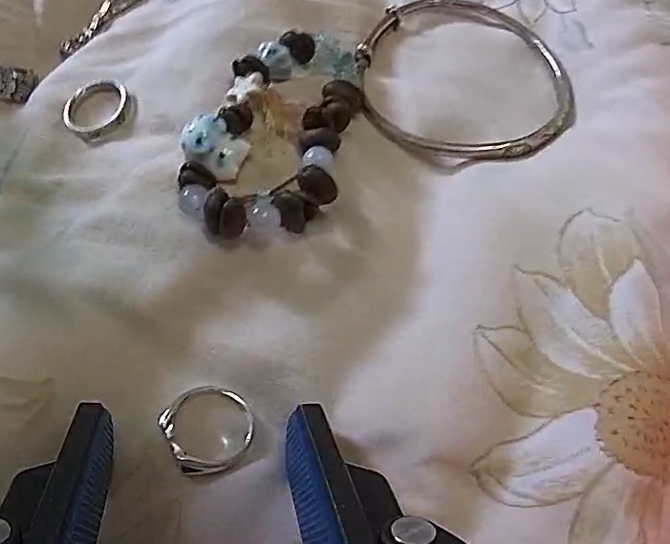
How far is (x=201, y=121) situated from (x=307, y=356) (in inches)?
2.59

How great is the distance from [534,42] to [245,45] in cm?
9.7

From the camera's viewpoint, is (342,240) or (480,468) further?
(342,240)

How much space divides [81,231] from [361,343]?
74mm

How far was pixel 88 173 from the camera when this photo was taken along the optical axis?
14.9 cm

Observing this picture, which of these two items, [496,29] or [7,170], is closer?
[7,170]

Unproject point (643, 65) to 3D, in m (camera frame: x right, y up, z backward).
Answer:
(0.100, 0.062, -0.159)

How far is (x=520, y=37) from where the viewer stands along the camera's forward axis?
0.603 feet

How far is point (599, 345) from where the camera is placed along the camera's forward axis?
12.3cm

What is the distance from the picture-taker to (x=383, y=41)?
183mm

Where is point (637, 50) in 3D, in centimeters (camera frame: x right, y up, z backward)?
(10.1, 6.8, -16.2)

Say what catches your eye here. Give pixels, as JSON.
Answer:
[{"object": "thin silver ring", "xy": [206, 446]}]

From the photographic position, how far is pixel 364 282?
13.8 centimetres

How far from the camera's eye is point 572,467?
4.39 inches

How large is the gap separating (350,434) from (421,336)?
1.07 inches

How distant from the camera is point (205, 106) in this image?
15.8cm

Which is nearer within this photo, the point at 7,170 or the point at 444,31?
the point at 7,170

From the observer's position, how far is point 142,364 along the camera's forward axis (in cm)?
12.5
